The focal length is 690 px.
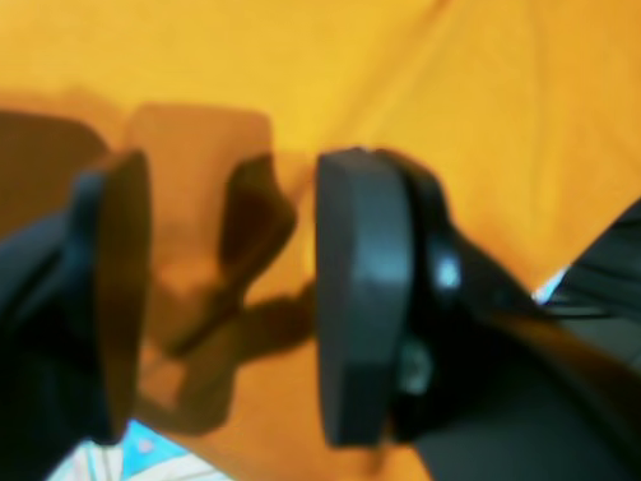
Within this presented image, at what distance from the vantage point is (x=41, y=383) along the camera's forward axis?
0.284 ft

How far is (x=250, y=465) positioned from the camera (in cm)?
18.5

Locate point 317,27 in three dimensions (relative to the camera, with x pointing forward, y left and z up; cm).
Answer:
(16.5, 0.1, 5.1)

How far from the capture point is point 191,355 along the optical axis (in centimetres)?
16.2

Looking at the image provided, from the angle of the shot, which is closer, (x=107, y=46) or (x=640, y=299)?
(x=107, y=46)

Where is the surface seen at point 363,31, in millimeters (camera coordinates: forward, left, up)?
(169, -10, 51)

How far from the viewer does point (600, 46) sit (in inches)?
7.80

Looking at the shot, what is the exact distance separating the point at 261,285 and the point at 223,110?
0.135ft

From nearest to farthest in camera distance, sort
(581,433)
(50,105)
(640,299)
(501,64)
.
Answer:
(581,433), (50,105), (501,64), (640,299)

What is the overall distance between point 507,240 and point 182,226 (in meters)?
0.09

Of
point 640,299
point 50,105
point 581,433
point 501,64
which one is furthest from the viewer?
point 640,299

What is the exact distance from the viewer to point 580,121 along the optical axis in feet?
0.64

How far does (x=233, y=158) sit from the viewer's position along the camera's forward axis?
0.15 m

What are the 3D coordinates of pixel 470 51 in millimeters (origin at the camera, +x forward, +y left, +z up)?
(174, -36, 46)

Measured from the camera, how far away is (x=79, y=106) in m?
0.14

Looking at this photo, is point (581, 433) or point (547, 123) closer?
point (581, 433)

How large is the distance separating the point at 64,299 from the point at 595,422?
6.1 centimetres

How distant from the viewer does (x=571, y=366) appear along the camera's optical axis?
0.242ft

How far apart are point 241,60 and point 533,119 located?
78mm

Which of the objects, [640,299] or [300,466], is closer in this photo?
[300,466]

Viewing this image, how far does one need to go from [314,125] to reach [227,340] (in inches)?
2.14

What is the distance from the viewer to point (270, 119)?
15.7cm

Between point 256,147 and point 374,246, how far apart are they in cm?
7.6
